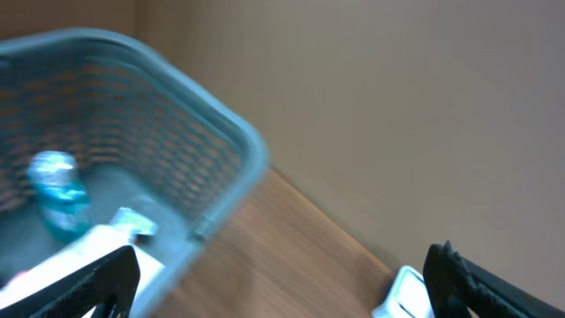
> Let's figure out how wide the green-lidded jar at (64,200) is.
0.060 m
